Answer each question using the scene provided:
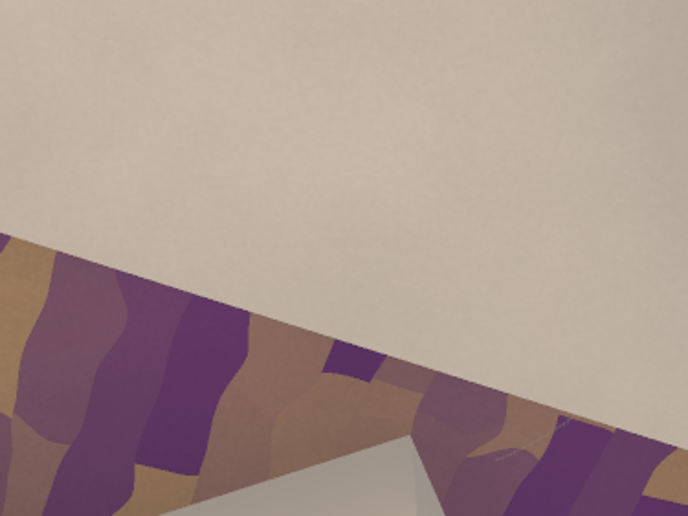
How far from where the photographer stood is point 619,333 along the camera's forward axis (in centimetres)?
21.1

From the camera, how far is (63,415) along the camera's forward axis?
218 millimetres

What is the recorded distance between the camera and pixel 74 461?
0.727 feet

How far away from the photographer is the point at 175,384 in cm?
21.6

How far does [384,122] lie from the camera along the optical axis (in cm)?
19.6
